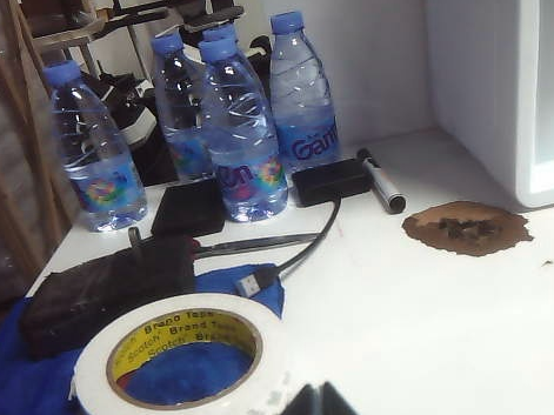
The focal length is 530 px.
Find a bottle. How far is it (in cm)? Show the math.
Position in the image: (95, 154)
Opposite edges: (62, 156), (119, 134)
Apparent span = √((119 - 62)² + (156 - 134)²) = 61 px
True span ≈ 6.0 cm
Depth = focal length · true span / apparent span = 530 · 6.0 / 61 = 52.1 cm
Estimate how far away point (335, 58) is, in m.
0.623
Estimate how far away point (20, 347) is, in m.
0.377
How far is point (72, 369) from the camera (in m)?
0.342
